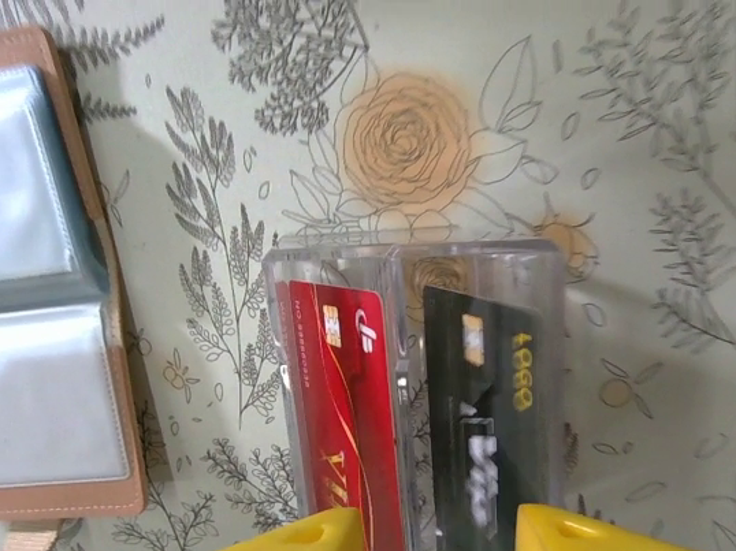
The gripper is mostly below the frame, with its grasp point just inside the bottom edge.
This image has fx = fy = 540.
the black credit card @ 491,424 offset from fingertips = 1.2 cm right, then 0.0 cm up, then 3.2 cm forward
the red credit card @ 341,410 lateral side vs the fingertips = left
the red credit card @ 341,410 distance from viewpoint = 14.8 cm
